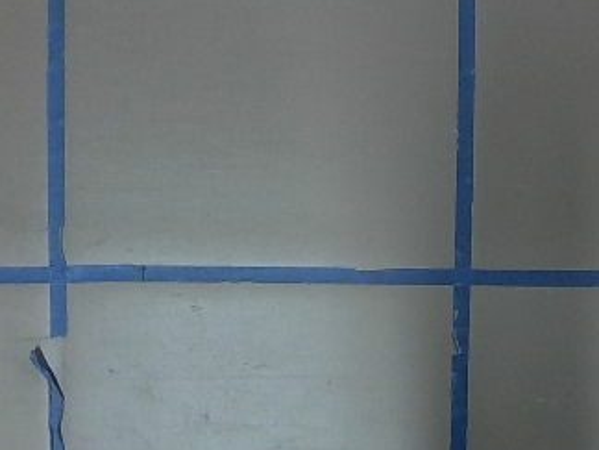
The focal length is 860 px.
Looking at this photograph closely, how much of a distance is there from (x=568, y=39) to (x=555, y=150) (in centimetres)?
6.5

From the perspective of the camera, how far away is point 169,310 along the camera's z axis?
51.8 centimetres

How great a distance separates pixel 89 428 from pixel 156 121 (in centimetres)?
18.7

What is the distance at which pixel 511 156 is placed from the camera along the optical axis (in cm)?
49.9

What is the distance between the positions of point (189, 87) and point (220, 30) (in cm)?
3.8

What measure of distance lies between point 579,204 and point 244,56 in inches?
8.51

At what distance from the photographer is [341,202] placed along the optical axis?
508 mm

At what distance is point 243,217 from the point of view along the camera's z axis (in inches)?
20.18

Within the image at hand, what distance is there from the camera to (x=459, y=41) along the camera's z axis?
1.638ft

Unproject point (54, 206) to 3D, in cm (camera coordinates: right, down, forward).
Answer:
(-14.4, -1.1, 52.1)

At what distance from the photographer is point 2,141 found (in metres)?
0.522

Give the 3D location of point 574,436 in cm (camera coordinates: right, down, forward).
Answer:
(16.5, 12.7, 50.3)

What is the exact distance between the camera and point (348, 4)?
1.652 ft

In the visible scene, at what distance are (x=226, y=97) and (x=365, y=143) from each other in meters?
0.086

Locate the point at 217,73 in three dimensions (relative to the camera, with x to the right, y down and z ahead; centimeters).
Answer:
(-4.8, -8.9, 51.1)

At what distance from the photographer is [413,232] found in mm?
505

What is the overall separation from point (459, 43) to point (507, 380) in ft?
0.663

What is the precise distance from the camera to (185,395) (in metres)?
0.519
